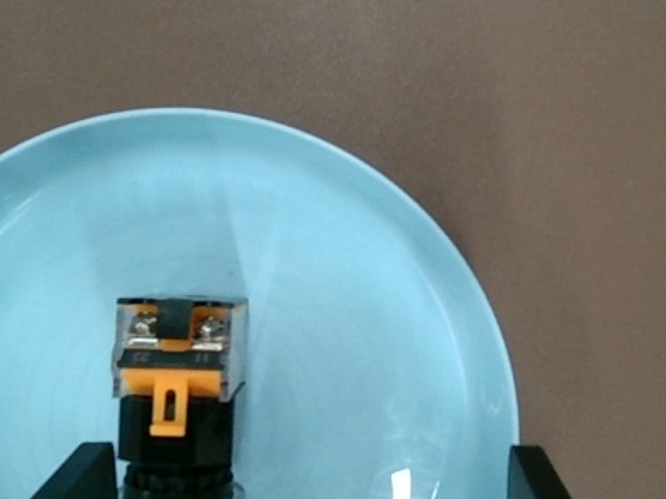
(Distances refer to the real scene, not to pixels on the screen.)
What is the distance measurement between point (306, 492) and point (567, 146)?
130 millimetres

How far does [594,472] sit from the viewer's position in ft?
0.681

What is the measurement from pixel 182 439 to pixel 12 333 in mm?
66

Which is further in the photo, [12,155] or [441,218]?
[441,218]

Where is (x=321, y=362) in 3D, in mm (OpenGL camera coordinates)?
(-3, -33, -198)

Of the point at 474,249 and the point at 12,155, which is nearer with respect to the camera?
the point at 12,155

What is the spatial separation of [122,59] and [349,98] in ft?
0.219

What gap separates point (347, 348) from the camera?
0.646ft

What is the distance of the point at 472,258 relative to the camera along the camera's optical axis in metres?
0.200

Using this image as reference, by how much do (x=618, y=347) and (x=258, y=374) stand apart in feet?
0.363

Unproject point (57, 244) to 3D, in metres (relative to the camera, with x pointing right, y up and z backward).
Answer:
(-0.079, 0.002, -0.193)

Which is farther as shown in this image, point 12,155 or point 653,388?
point 653,388

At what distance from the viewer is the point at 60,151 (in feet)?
0.598

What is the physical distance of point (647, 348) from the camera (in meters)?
0.204

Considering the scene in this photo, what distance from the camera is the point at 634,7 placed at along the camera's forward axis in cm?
19.3

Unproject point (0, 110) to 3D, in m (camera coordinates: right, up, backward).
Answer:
(-0.096, 0.040, -0.194)

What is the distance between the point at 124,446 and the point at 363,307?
0.243 ft

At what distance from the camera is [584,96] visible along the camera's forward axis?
19.5 cm

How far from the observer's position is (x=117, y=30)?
7.55 inches

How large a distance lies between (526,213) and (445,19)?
6.2 centimetres

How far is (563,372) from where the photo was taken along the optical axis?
20.4cm
